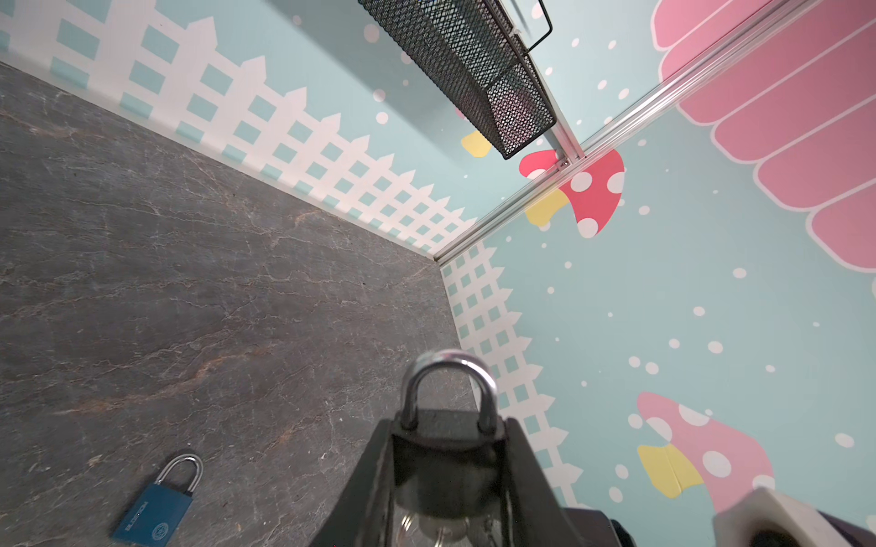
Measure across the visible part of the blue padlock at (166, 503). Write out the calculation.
Real size ≈ 3.8 cm
Opposite edges: (143, 489), (184, 515)
Size in pixels = sqrt((184 - 143)^2 + (515 - 489)^2) = 49 px
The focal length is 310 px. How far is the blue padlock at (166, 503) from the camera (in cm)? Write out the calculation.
Depth = focal length * real size / size in pixels = 310 * 3.8 / 49 = 24.0 cm
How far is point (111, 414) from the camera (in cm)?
26.5
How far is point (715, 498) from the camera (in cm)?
45.0
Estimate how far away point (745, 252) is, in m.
0.498
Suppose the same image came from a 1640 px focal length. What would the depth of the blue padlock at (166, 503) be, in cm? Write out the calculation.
Depth = focal length * real size / size in pixels = 1640 * 3.8 / 49 = 127.2 cm
